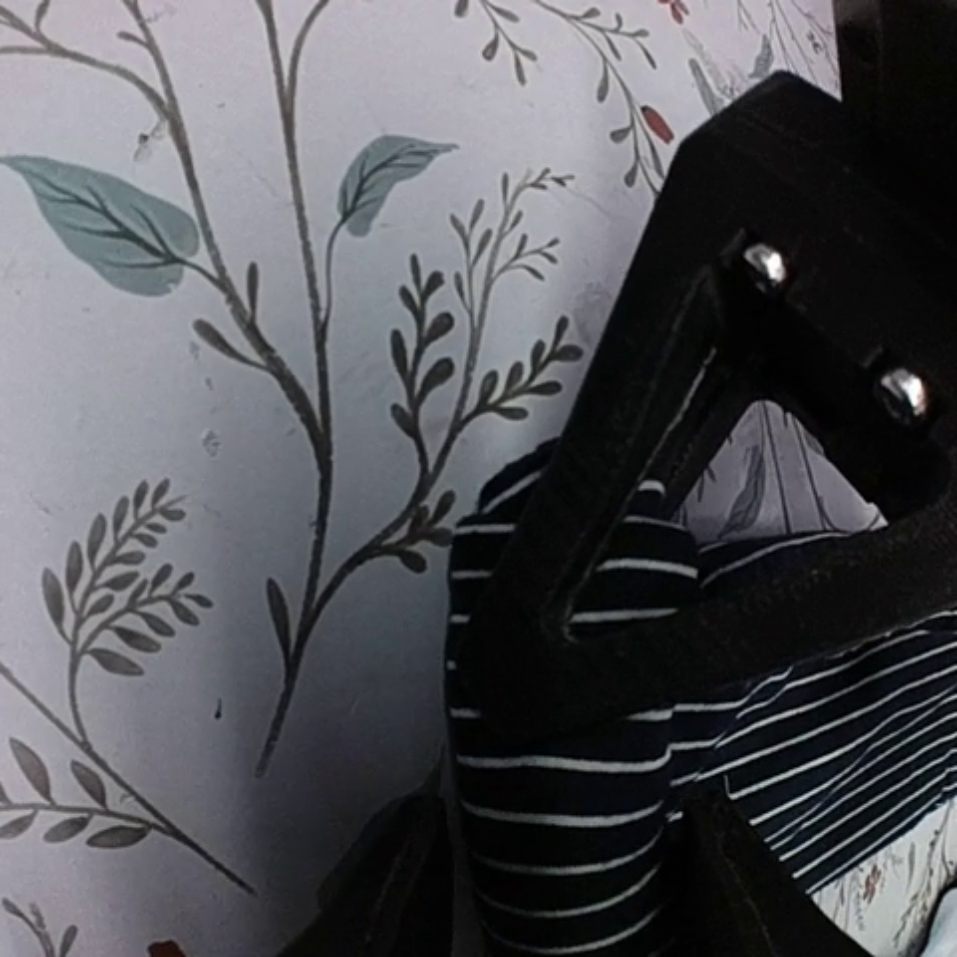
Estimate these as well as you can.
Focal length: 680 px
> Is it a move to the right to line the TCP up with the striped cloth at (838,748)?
yes
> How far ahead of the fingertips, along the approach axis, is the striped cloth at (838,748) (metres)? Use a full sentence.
Measured along the approach axis, the fingertips are short of the striped cloth at (838,748) by 0.038 m.
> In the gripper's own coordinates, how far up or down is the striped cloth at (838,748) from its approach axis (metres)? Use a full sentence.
The TCP, moving up or down in the gripper's own frame to center on the striped cloth at (838,748), needs to go 0.031 m down.
